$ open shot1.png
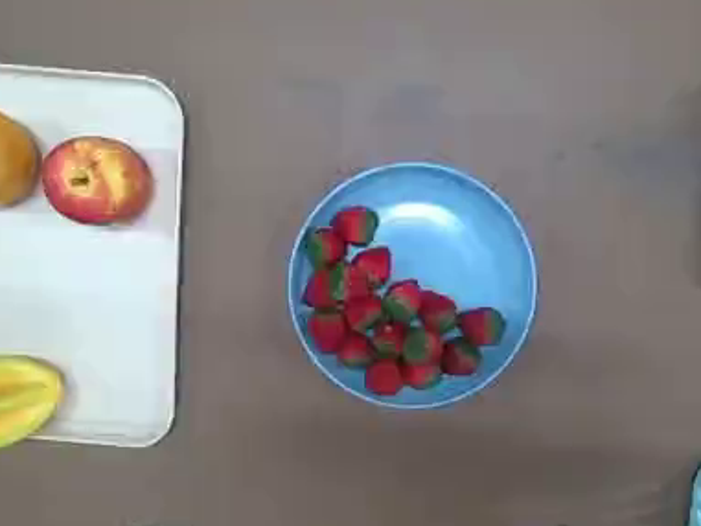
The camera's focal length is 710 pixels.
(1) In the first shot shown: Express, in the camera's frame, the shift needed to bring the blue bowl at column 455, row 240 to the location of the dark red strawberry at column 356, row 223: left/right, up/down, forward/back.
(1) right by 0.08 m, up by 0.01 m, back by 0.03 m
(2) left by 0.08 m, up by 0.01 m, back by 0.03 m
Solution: (2)
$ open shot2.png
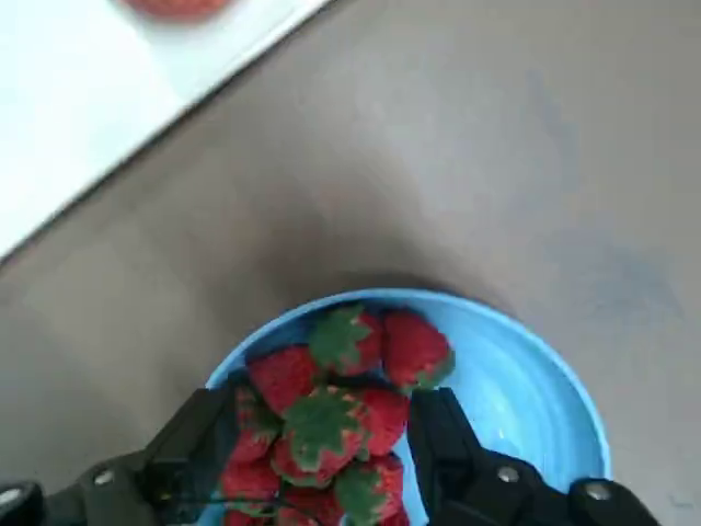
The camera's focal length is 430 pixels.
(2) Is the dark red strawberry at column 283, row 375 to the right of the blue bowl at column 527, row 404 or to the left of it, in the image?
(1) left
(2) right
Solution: (1)
